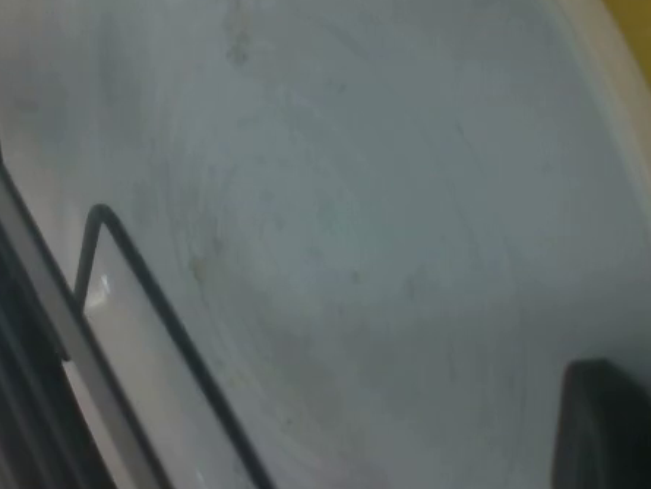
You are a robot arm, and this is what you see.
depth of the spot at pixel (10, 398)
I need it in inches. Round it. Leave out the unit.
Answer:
10
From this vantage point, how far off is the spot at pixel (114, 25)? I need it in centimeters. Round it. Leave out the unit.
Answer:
18
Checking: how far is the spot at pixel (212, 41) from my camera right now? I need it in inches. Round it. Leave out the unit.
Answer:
7
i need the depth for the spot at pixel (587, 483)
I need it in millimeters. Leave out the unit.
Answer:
99
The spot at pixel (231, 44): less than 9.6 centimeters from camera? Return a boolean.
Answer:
false
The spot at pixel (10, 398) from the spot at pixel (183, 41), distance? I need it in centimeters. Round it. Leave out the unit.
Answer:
12
